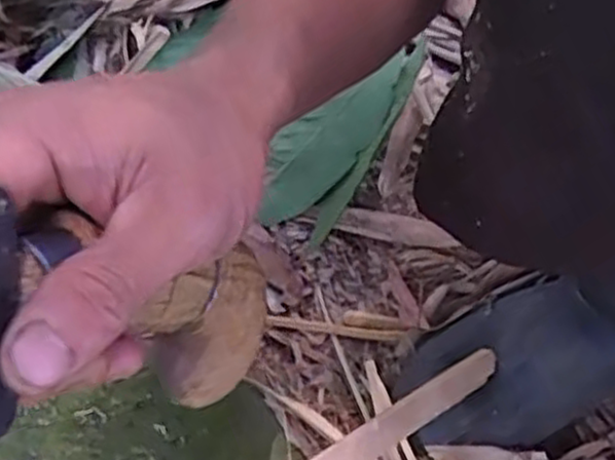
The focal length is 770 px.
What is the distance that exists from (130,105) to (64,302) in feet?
0.18

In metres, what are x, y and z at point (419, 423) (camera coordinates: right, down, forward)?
(0.068, 0.119, 0.475)

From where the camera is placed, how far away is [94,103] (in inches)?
7.78

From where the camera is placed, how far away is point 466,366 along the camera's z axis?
1.713ft

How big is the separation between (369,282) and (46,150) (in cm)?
42.3

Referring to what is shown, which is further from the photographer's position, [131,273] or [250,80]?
[250,80]

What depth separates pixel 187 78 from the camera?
231 mm

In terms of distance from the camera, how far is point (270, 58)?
0.854 ft

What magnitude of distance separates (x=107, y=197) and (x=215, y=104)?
0.146 feet

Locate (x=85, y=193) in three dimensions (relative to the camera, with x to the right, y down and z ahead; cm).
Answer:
(-5.9, -1.0, 20.0)

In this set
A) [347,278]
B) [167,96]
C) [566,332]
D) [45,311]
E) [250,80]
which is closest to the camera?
[45,311]

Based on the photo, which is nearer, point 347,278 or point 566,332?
point 566,332

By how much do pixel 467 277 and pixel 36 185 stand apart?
45.2 cm

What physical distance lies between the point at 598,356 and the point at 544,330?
0.04 m

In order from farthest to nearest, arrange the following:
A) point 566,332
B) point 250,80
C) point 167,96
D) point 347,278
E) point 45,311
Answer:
1. point 347,278
2. point 566,332
3. point 250,80
4. point 167,96
5. point 45,311

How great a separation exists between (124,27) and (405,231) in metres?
0.27

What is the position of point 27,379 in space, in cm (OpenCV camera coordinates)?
(-6.7, 3.6, 17.9)

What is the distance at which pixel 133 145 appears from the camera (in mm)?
201

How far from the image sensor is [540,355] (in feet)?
1.75

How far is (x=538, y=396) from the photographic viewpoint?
0.52 meters

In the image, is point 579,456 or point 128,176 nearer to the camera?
point 128,176

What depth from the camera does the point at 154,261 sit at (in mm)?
197

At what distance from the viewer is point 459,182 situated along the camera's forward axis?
0.34m
